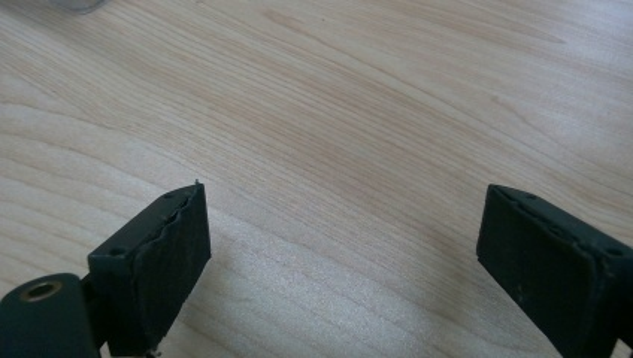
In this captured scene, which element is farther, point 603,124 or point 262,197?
point 603,124

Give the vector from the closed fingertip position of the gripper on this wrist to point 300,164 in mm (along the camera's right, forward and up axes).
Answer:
(-15, 12, 12)

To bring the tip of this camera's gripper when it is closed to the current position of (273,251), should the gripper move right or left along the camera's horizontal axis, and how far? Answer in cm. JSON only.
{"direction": "left", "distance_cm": 2.3}

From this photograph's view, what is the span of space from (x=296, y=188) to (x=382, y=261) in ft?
0.130

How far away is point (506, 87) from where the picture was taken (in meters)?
0.149

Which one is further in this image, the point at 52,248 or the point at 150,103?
the point at 150,103

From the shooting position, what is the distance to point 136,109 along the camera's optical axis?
0.133 metres

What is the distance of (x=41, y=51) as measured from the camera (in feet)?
0.477

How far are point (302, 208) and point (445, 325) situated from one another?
59mm

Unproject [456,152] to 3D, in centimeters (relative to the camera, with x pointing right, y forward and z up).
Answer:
(5.6, 13.0, 1.0)

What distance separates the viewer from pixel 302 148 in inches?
5.03

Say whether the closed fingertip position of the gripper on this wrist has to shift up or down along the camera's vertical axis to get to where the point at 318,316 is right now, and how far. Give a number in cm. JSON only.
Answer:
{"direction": "down", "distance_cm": 3.6}

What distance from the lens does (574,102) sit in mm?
147

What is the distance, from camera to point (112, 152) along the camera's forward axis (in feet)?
0.402

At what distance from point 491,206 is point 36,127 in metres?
0.164

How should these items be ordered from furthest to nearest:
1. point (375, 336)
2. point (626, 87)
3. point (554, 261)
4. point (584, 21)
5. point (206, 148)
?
point (584, 21) → point (626, 87) → point (206, 148) → point (375, 336) → point (554, 261)

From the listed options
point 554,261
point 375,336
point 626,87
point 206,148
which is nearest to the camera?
point 554,261

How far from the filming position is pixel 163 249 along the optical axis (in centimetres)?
6.6

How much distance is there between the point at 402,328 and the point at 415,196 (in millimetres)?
46

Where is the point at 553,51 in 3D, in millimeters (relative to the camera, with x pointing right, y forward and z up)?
(120, 162, 64)

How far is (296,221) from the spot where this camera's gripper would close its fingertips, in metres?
0.018

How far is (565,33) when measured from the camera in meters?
0.169

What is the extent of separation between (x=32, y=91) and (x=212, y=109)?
0.076m

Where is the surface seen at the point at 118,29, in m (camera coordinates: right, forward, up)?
(-0.095, 0.155, 0.072)

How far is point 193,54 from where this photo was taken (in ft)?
0.489

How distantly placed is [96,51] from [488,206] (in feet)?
0.564
